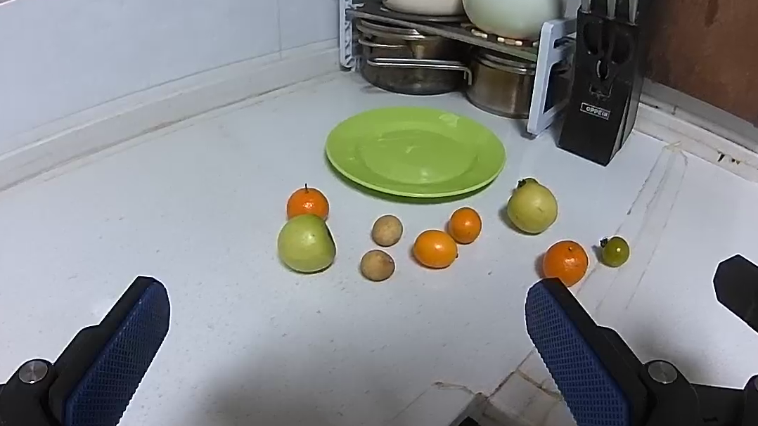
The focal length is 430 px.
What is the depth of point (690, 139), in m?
0.535
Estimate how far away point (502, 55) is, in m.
0.608
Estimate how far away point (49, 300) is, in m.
0.315
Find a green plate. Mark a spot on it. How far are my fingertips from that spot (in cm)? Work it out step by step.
Where the fingertips would meet: at (346, 269), depth: about 13.1 cm
Green plate: at (414, 153), depth: about 53.8 cm
Forward = object depth - fingertip depth = 53.8 - 13.1 = 40.7 cm
Right of the fingertips: about 8.4 cm
Down from the fingertips: about -3.8 cm
Distance = sqrt(forward^2 + right^2 + down^2) = sqrt(40.7^2 + 8.4^2 + (-3.8)^2) = 41.7 cm
